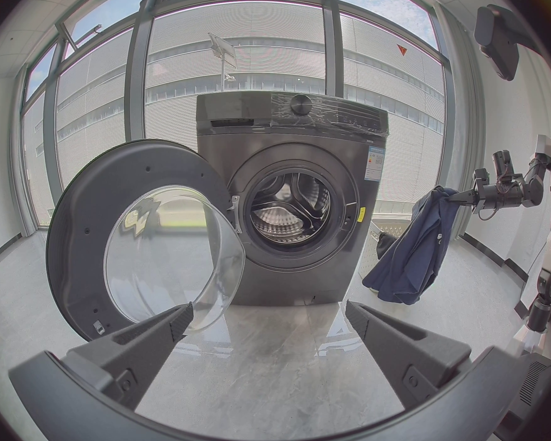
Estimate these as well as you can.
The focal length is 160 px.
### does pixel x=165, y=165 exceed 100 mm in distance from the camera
Yes

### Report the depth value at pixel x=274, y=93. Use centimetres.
37.6 cm

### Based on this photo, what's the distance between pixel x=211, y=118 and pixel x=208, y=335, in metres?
0.783 m

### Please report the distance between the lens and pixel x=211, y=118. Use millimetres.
379 mm

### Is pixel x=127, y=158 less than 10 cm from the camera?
No

